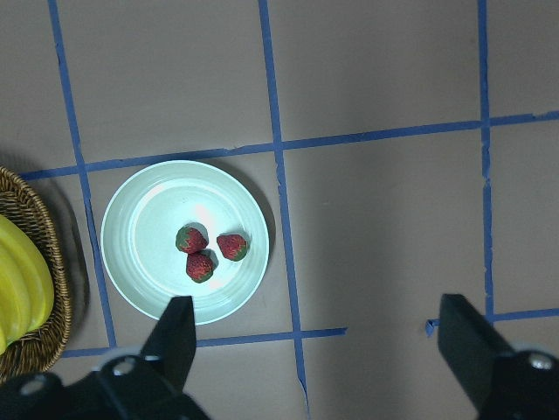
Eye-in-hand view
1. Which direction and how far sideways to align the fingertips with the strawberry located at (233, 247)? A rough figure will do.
79 mm to the left
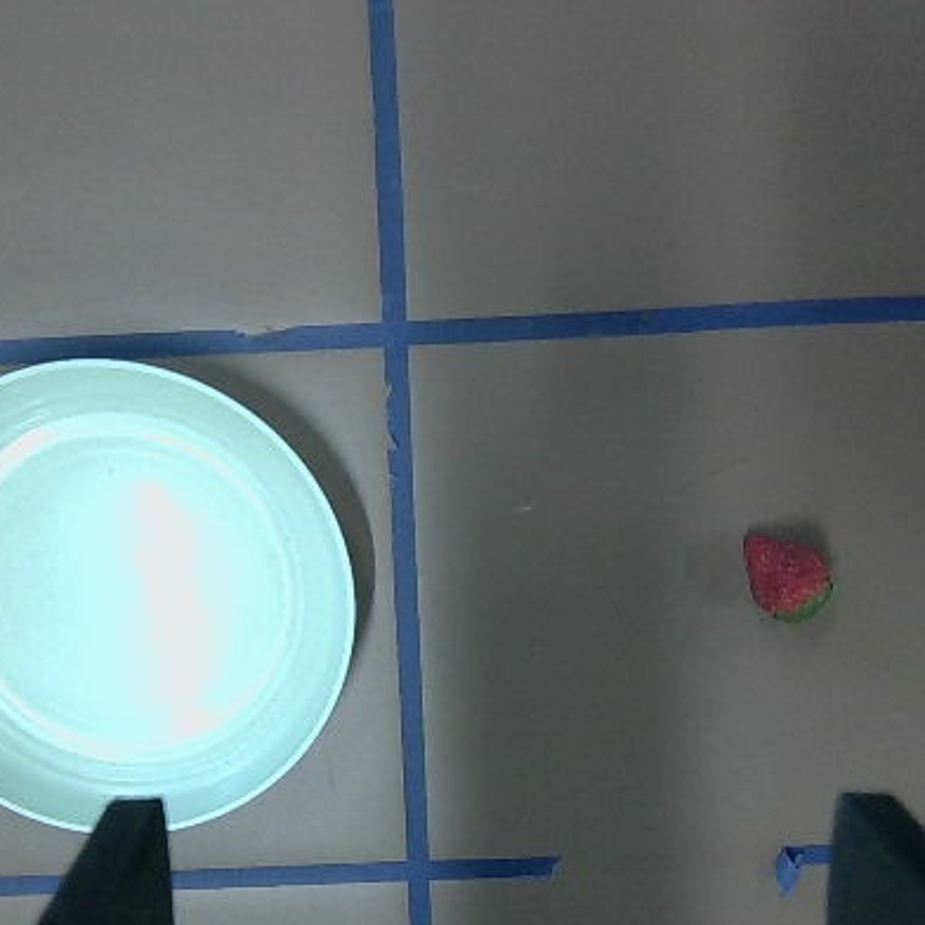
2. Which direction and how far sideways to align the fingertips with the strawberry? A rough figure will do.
129 mm to the right
